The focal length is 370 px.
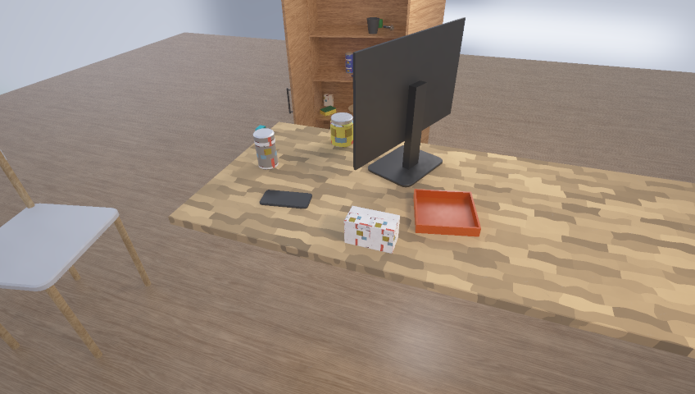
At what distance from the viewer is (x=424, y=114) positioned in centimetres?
119.6

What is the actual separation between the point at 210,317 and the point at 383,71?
1346mm

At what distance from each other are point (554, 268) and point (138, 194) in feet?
8.098

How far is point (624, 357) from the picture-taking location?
1513 mm

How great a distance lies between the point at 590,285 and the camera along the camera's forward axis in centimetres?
82.7

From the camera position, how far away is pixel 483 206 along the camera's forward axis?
1.061 metres

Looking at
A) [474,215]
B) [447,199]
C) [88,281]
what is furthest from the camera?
[88,281]

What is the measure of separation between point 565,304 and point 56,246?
168.0cm

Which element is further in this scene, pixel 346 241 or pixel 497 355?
pixel 497 355

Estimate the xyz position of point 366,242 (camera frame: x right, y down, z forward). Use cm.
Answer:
(4.7, 11.2, 92.1)

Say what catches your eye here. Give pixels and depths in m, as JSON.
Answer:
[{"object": "box", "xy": [371, 229], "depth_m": 0.891}, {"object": "phone", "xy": [286, 199], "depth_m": 1.089}, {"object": "can", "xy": [265, 148], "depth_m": 1.186}, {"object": "tray", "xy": [445, 213], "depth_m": 1.035}]

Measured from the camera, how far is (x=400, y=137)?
1140mm

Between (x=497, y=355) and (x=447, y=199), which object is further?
(x=497, y=355)

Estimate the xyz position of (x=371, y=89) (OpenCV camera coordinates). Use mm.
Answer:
(61, -270, 945)

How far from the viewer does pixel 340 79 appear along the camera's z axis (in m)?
2.543

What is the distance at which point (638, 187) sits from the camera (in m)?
1.125

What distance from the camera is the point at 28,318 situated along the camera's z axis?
67.02 inches

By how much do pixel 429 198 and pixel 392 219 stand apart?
23.2 centimetres
